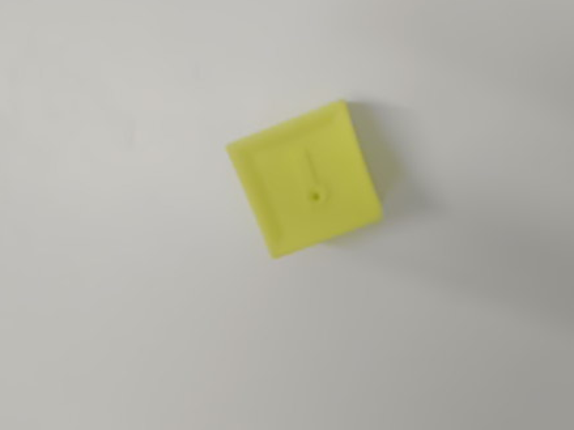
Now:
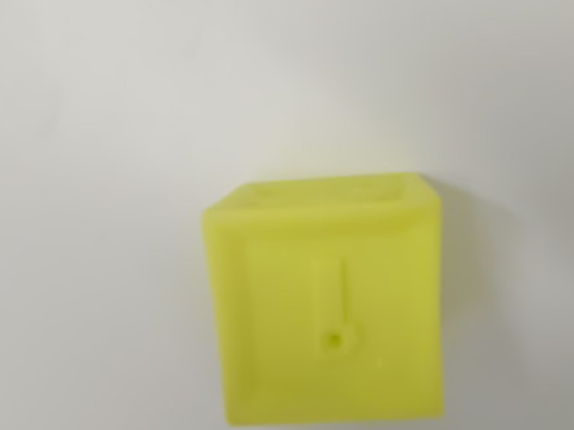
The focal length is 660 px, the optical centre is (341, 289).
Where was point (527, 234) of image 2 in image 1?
[420, 118]
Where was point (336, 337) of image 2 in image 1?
[316, 194]
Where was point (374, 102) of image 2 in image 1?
[307, 70]
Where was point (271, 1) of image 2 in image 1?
[233, 33]
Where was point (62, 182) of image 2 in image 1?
[147, 172]
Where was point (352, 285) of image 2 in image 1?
[315, 162]
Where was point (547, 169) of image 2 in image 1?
[418, 76]
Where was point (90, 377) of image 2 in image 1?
[194, 285]
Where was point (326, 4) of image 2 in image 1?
[263, 24]
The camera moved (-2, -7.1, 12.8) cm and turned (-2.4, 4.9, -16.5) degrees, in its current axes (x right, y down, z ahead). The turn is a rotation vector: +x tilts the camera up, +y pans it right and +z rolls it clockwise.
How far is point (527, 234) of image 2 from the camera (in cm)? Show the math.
Same point in image 1: (420, 118)
Lens distortion: small
With the camera's turn undone = (420, 118) rotated by (2.4, -4.9, 16.5) degrees = (414, 112)
Parallax in y = 112 − 234 = -122 px
Pixels from centre = 112 − 289 = -177 px
Depth = (focal length × move down − pixels from centre × move ahead) / parallax = (660 × (-7.1) − (-177) × 12.8) / (-122) = (-4686 − (-2265.6)) / (-122) = -2420.4 / (-122) = 19.8 cm
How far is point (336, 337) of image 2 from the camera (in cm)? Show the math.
Same point in image 1: (316, 194)
Lens distortion: small
With the camera's turn undone = (316, 194) rotated by (2.4, -4.9, 16.5) degrees = (292, 154)
Parallax in y = 154 − 337 = -183 px
Pixels from centre = 154 − 289 = -135 px
Depth = (focal length × move down − pixels from centre × move ahead) / parallax = (660 × (-7.1) − (-135) × 12.8) / (-183) = (-4686 − (-1728)) / (-183) = -2958 / (-183) = 16.2 cm
